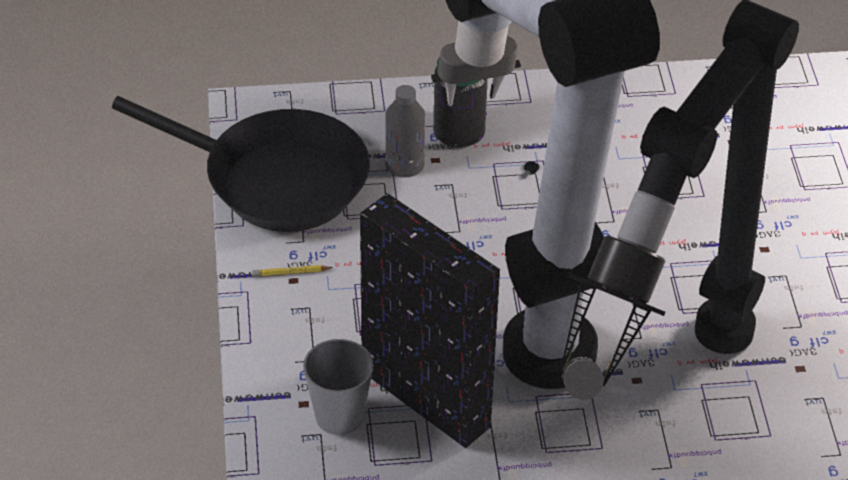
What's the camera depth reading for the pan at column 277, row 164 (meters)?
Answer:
It's about 3.14 metres away.
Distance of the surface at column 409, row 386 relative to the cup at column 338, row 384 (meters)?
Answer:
Somewhere around 0.10 metres.
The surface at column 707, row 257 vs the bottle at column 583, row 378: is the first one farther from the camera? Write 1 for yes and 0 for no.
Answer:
1
